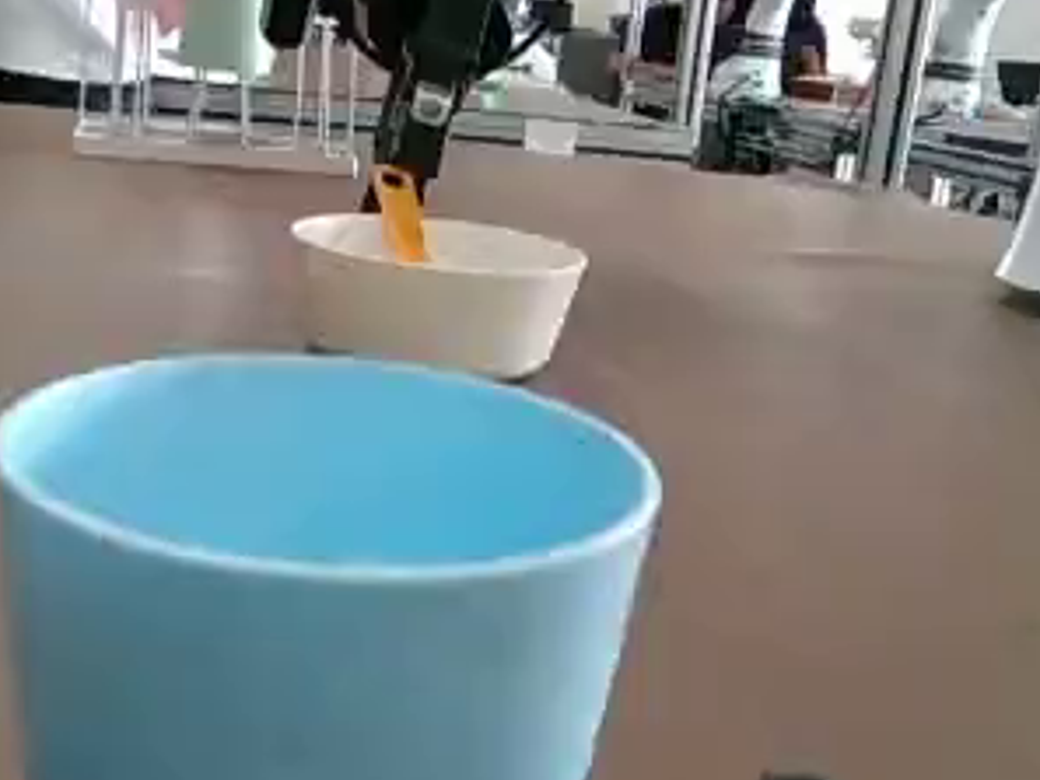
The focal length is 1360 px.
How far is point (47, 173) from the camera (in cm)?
94.3
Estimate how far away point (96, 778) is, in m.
0.140
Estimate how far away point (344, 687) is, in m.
0.128
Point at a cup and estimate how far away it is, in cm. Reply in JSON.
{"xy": [316, 757], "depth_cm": 13.1}
